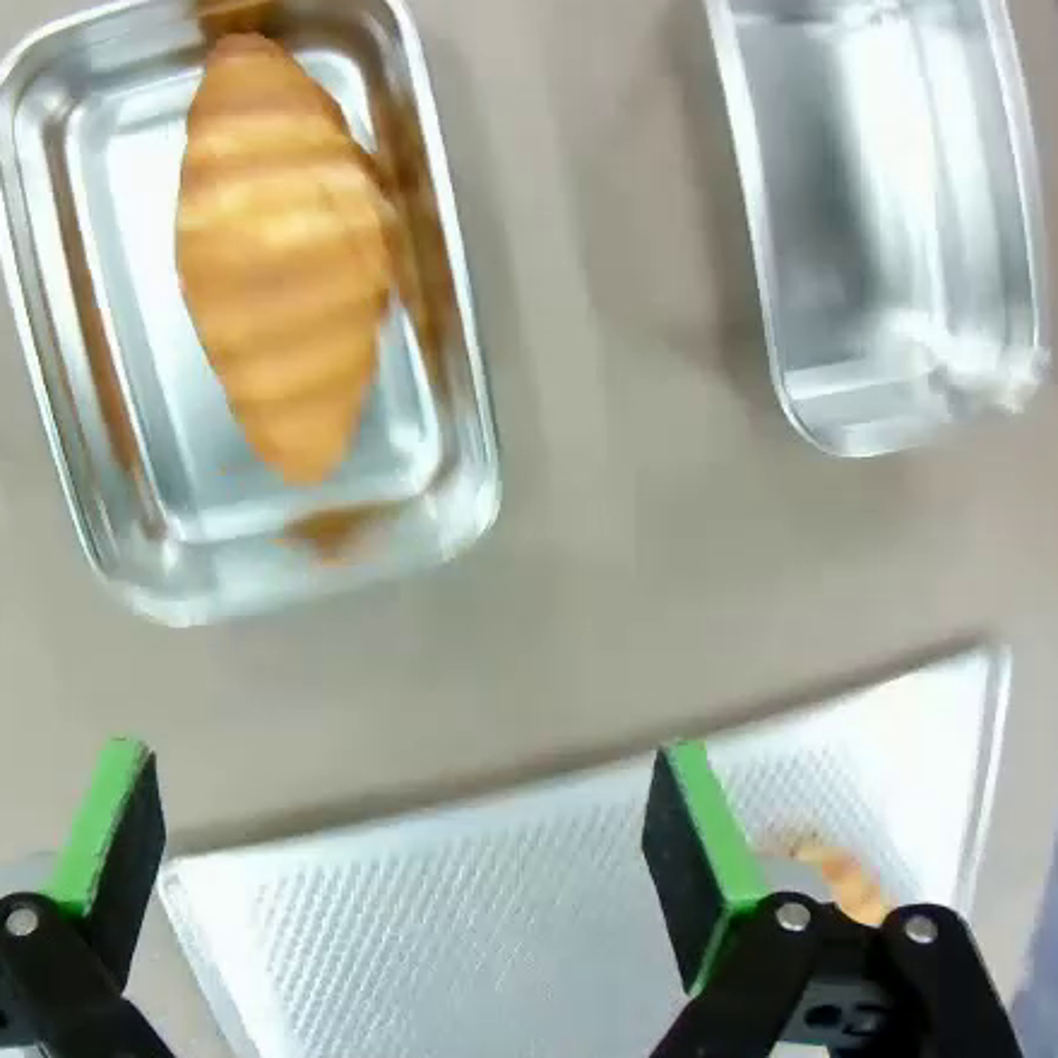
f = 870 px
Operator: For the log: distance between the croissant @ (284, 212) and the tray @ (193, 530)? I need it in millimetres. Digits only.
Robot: 116
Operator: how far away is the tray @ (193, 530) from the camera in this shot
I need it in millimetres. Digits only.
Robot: 298
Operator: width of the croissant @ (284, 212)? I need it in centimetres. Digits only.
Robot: 6
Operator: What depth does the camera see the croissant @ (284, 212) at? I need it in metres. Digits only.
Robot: 0.24
